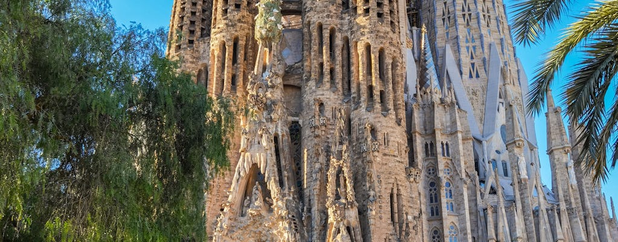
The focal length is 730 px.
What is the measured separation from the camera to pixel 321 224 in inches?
1000

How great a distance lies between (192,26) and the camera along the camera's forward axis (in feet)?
102

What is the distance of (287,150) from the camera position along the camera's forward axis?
88.6ft

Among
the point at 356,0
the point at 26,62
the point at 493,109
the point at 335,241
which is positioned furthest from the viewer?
the point at 493,109

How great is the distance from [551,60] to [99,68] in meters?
7.59

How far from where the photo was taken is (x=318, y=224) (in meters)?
25.4

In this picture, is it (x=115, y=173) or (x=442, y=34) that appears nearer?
(x=115, y=173)

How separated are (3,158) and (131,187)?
2417 millimetres

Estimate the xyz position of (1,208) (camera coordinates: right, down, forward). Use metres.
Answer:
(-4.39, 1.24, 10.35)

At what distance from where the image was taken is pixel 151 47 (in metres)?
14.5

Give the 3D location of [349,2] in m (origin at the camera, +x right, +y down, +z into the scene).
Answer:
(1.67, -4.83, 29.69)

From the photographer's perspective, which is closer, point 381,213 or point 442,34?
point 381,213

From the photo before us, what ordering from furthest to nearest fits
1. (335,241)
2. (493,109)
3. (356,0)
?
(493,109) > (356,0) > (335,241)

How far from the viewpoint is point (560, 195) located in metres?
31.7

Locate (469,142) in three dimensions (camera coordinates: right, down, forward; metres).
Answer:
(6.92, 0.92, 31.22)

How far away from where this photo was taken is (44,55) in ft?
38.5

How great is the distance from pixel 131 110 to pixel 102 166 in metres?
1.86

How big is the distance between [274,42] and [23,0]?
17972 millimetres

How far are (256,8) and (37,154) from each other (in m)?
20.6

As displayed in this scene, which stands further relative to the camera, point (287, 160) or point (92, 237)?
point (287, 160)

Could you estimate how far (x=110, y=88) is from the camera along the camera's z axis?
12531 millimetres

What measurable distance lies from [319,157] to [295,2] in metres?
8.60

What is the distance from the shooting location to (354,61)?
2842 centimetres
